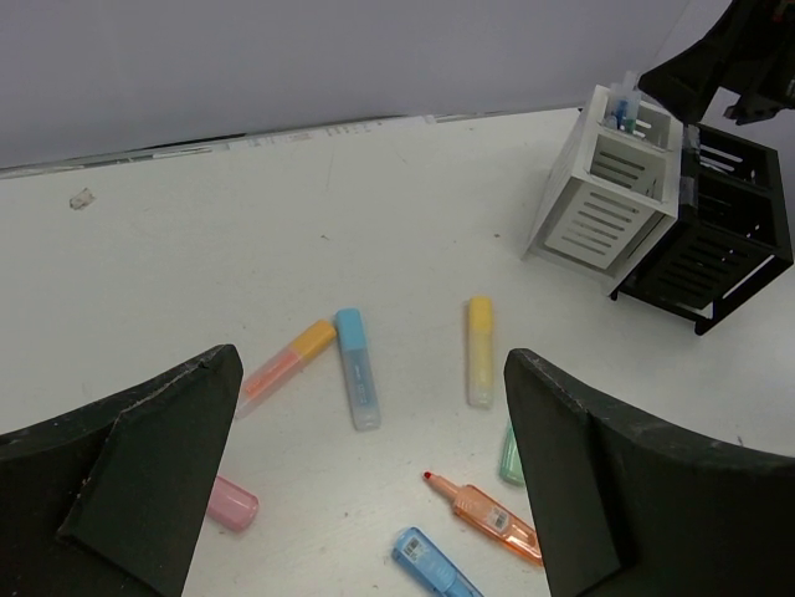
I need the approach-axis distance from the fingertips to the yellow marker near [481, 316].
A. 4.4 inches B. 8.7 inches C. 12.3 inches D. 6.2 inches
B
The gripper needs to line up with the yellow marker near [481, 316]; what side-to-side move does that take?
A. 3.9 inches left B. 3.9 inches right
B
Do we move right or left to line up with the pink marker near [232, 506]?
A. left B. right
A
Is the gripper going to be short of the pink marker near [232, 506] even after moving 2.5 inches in the direction it points?
A. Yes B. No
B
How far off is the white container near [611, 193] from the hand's fingertips?
A. 15.8 inches B. 7.6 inches C. 68.1 inches D. 32.8 inches
A
